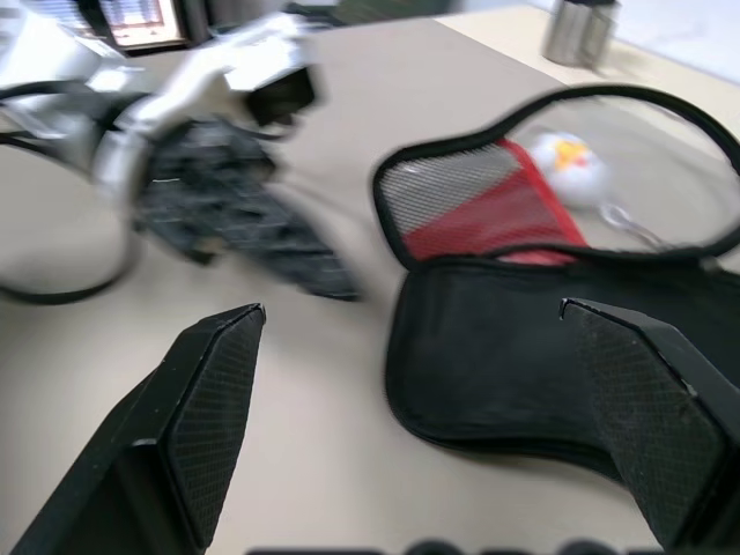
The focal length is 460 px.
[request] Estimate how far pixel column 592, row 65 lies from pixel column 228, row 458 in the physical scene. (Unit: millimetres) Answer in JSON.
[reply] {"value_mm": 665}
[request] Could you estimate how much farther pixel column 389, row 390 is from the camera than pixel column 297, row 243 (millimetres)? Answer in JSON.
[reply] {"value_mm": 32}
[request] Is pixel column 592, row 65 nearer to the point the photo was taken from than pixel column 228, row 458? Answer in JSON.
[reply] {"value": false}
[request] How far away from the viewer does pixel column 703, row 475 sit (millimetres)? Answer in JSON.
[reply] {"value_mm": 61}
